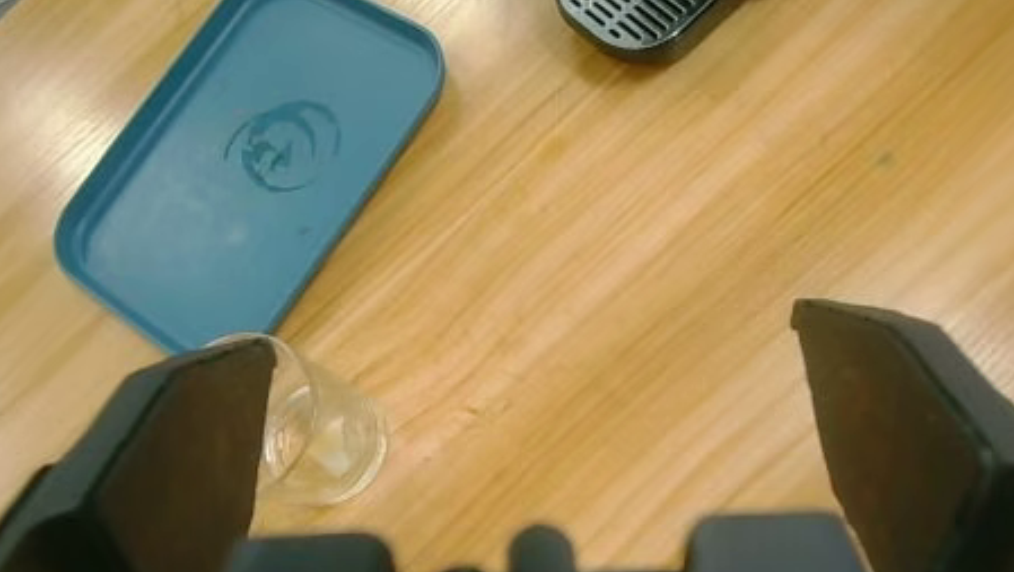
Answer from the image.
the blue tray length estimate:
24.0 cm.
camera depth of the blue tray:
40.6 cm.
